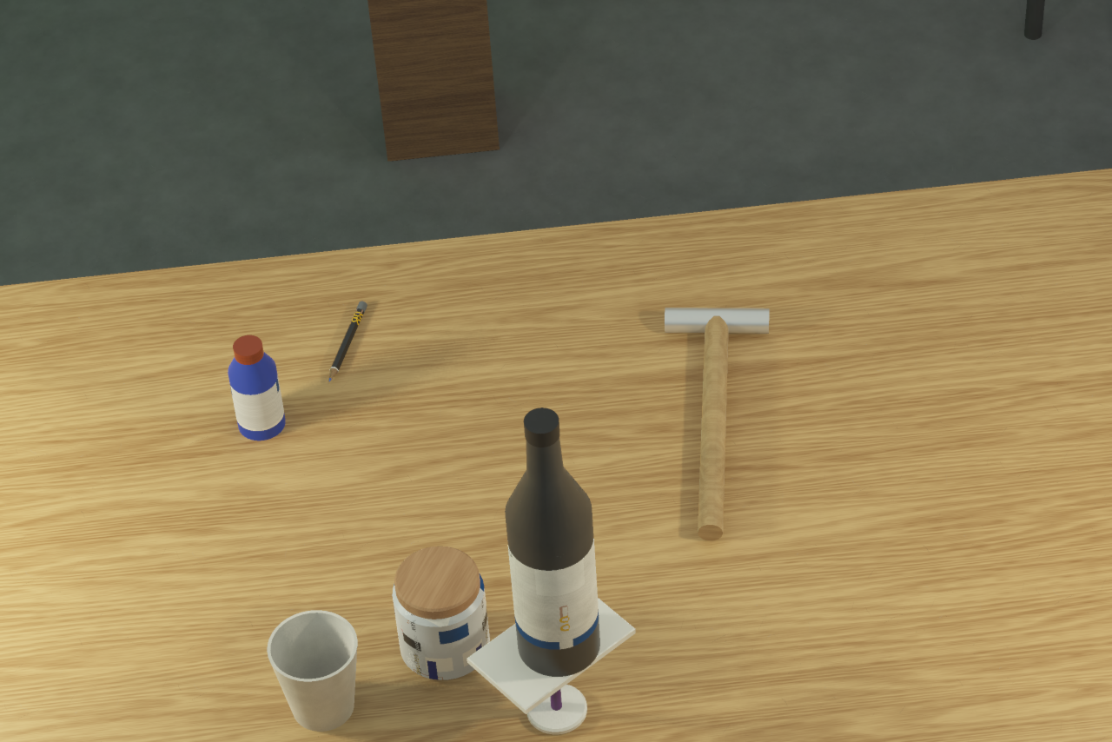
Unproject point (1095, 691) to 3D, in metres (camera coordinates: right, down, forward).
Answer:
(0.506, 0.300, 2.658)

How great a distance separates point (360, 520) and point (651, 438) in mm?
311

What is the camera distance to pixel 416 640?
266.5 cm

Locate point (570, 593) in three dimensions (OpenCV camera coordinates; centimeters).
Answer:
(1.3, 19.6, 249.1)

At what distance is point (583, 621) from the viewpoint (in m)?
2.529

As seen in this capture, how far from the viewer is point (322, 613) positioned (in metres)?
2.651

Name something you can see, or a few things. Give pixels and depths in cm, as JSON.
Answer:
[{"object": "jar", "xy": [440, 612], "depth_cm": 263.0}, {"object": "hammer", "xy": [714, 397], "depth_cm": 291.0}]

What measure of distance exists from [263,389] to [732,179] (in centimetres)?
158.1

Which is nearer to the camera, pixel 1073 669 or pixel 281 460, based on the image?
pixel 1073 669

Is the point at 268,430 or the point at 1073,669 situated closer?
the point at 1073,669

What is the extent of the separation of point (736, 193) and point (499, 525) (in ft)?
5.126

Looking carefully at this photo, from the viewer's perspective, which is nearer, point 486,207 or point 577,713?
point 577,713

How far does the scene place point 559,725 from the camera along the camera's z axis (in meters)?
2.651

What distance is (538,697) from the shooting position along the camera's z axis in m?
2.557

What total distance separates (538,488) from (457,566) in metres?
0.270

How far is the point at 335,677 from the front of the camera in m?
2.603

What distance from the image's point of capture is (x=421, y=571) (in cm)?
266.2

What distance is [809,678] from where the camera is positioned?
268.5cm
